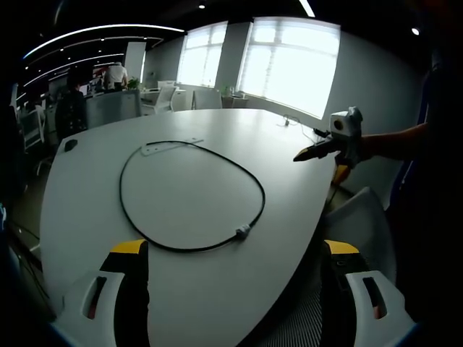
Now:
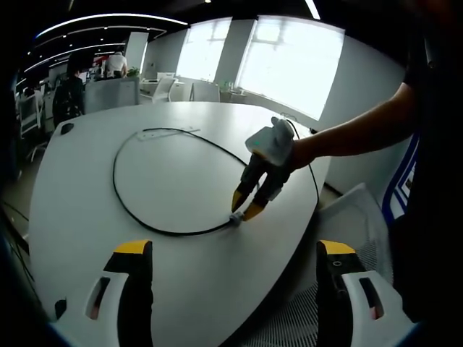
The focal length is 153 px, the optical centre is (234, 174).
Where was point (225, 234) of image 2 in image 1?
[232, 248]
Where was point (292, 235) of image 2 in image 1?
[299, 244]
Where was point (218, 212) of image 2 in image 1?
[225, 225]
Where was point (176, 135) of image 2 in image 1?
[180, 148]
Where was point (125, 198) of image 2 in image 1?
[133, 216]
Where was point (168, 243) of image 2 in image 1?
[176, 260]
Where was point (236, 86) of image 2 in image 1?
[238, 90]
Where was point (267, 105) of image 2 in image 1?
[269, 108]
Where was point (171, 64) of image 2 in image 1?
[170, 72]
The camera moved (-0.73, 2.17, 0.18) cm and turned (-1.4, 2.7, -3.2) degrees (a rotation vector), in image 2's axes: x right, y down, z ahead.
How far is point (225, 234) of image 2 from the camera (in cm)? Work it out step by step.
Same point in image 1: (232, 248)
Lens distortion: too large to triangulate
Depth by eye ≈ 27.7 cm
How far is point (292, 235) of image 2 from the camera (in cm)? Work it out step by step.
Same point in image 1: (299, 244)
Lens distortion: too large to triangulate
Depth by eye ≈ 31.2 cm
